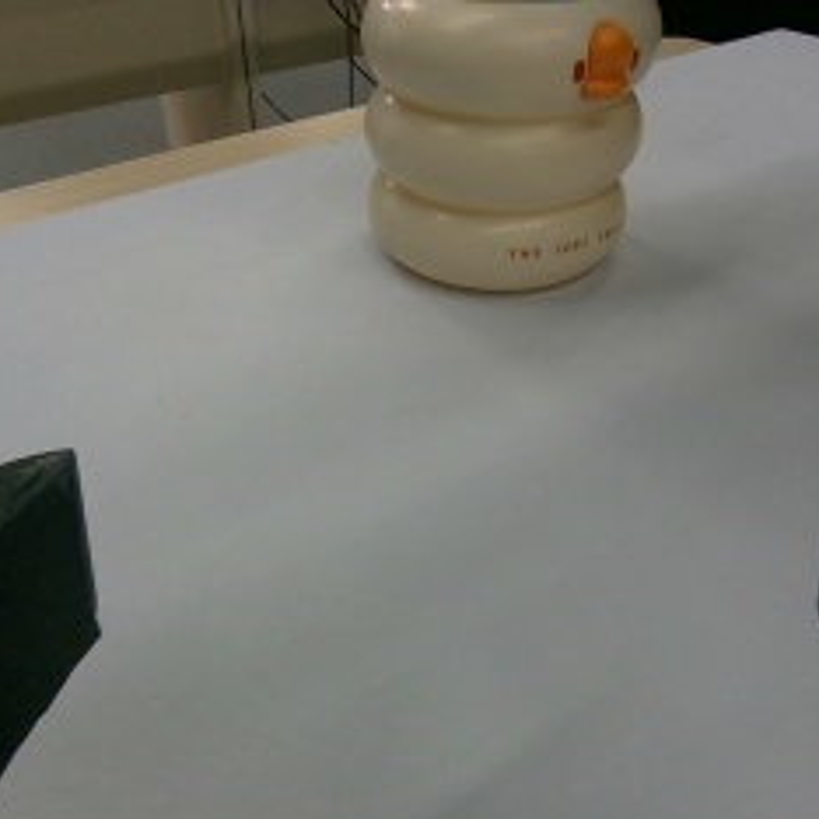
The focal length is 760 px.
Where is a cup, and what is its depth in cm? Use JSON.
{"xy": [512, 159], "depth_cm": 26.0}
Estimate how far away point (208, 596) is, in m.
0.191
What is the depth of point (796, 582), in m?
0.195
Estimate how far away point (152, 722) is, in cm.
16.6
